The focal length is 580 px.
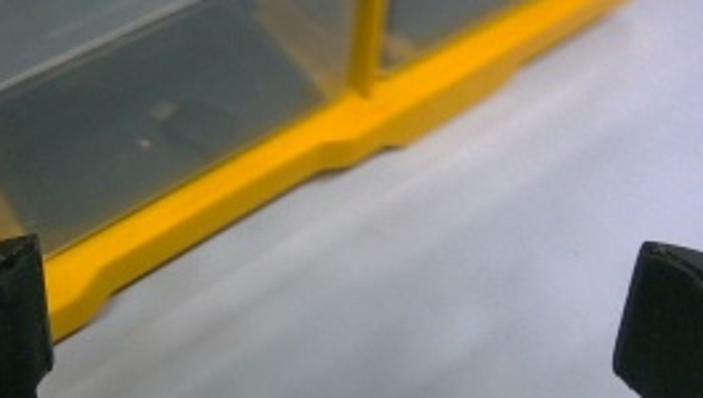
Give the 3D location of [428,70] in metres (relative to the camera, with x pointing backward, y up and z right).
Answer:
(-0.197, 0.042, 0.024)

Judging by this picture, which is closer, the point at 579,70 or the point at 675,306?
the point at 675,306

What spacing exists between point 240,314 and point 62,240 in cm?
5.6

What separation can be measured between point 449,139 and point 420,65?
3.1 centimetres

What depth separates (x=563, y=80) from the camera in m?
0.233

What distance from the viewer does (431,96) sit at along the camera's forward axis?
0.194 m

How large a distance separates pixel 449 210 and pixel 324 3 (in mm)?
81

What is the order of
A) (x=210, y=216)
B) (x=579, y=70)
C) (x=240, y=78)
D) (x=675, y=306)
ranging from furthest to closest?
(x=579, y=70)
(x=210, y=216)
(x=240, y=78)
(x=675, y=306)

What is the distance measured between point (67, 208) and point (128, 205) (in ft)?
0.060

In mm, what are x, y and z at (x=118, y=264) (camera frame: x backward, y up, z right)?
(-155, -18, -66)

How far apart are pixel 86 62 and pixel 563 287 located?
0.148m

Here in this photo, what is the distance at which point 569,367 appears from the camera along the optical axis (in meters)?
0.170

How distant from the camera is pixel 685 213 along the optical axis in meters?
0.202

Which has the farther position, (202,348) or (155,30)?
(202,348)

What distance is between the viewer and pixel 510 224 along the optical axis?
195 mm

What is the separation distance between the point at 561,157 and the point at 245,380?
132mm

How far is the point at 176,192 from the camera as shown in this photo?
16.4 cm

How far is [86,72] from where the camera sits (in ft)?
0.377

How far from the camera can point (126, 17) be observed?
0.102m

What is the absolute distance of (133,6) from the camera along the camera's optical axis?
0.335 feet

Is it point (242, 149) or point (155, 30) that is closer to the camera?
point (155, 30)

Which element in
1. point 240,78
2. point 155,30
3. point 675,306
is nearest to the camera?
point 675,306

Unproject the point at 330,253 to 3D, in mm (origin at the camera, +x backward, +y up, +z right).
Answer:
(-185, -18, -7)
